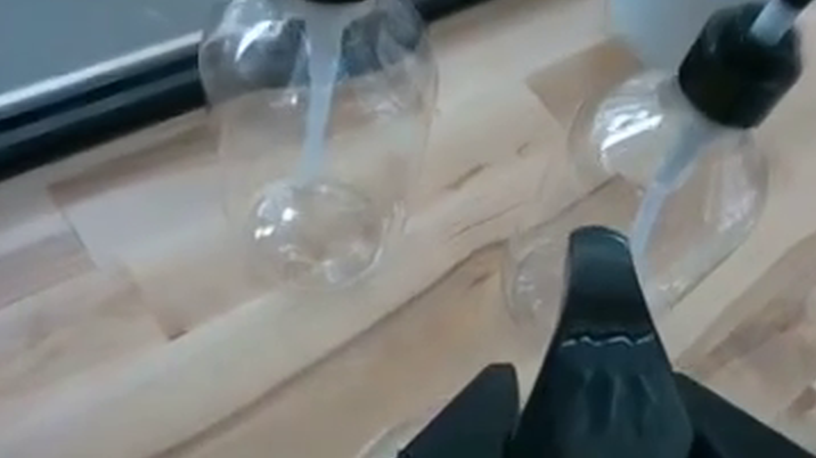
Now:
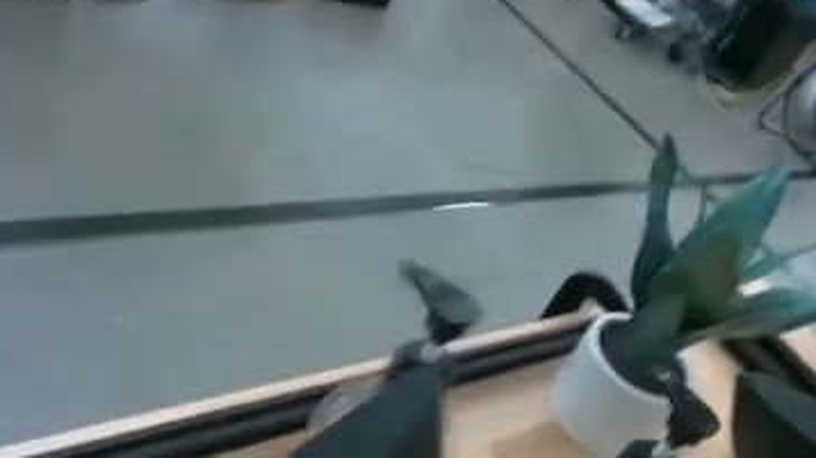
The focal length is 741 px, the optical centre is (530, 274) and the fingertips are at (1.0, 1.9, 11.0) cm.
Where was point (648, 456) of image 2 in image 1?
[746, 33]
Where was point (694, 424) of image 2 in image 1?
out of view
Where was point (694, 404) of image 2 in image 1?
out of view
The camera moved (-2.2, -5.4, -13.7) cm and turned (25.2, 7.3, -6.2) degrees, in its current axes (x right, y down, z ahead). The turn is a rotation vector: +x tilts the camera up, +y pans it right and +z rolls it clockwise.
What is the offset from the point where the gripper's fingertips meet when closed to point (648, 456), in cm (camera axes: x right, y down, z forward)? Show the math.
In image 1: (746, 33)
Lens distortion: small
Corrected for the turn = (746, 33) rotated by (-25.2, -7.3, 6.2) degrees = (646, 387)
Disparity in y = 387 − 456 = -69 px
Pixels from centre = 387 − 274 = 113 px
Depth = (focal length × move down − pixels from centre × move ahead) ÷ disparity = (741 × (-5.4) − 113 × (-13.7)) ÷ (-69) = (-4001.4 − (-1548.1)) ÷ (-69) = -2453.3 ÷ (-69) = 35.6 cm
Right of the camera = (x − centre x) × depth ÷ focal length = (648 − 530) × 35.6 ÷ 741 = 5.7 cm
Down from the camera = (y − centre y) × depth ÷ focal length = (456 − 274) × 35.6 ÷ 741 = 8.7 cm
From the fingertips = (right, down, depth) − fingertips = (5.7, 8.7, 35.6) − (1.0, 1.9, 11.0) = (4.7, 6.8, 24.6) cm
If I closed now, would that point be between the fingertips? no
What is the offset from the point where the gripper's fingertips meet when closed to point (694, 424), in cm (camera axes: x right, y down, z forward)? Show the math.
In image 1: out of view, so can't triangulate
Depth ≈ 32.6 cm
Right of the camera = (x − centre x) × depth ÷ focal length = (694 − 530) × 32.6 ÷ 741 = 7.2 cm
Down from the camera = (y − centre y) × depth ÷ focal length = (424 − 274) × 32.6 ÷ 741 = 6.6 cm
From the fingertips = (right, down, depth) − fingertips = (7.2, 6.6, 32.6) − (1.0, 1.9, 11.0) = (6.2, 4.7, 21.6) cm
If I closed now, would that point be between the fingertips? no
